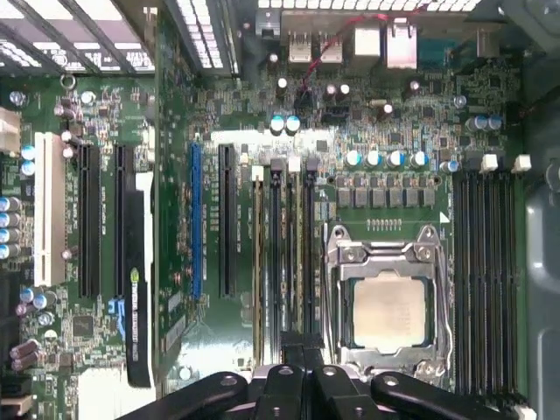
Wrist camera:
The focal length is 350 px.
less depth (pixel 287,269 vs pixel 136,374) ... pixel 136,374
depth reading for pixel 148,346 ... 13.9 centimetres
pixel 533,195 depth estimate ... 21.5 centimetres
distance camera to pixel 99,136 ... 20.8 centimetres
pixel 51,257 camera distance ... 19.1 centimetres
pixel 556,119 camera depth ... 19.5 centimetres
